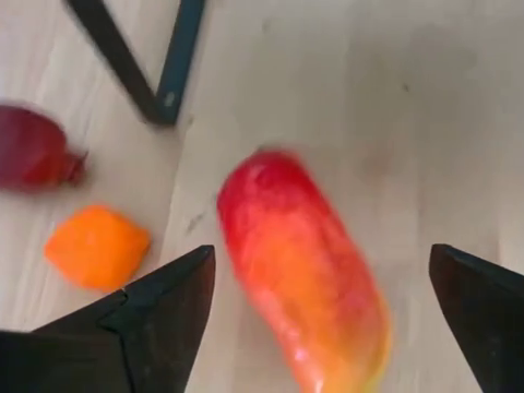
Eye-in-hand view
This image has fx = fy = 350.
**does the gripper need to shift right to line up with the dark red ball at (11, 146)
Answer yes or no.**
no

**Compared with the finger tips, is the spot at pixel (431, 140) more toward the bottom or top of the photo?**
top

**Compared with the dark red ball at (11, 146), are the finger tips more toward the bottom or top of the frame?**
bottom

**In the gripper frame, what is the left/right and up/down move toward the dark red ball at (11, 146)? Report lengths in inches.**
left by 5.4 in; up by 0.9 in

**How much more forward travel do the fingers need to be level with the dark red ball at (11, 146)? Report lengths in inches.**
2.4 in

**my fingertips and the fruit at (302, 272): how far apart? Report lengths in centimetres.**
3.1 cm

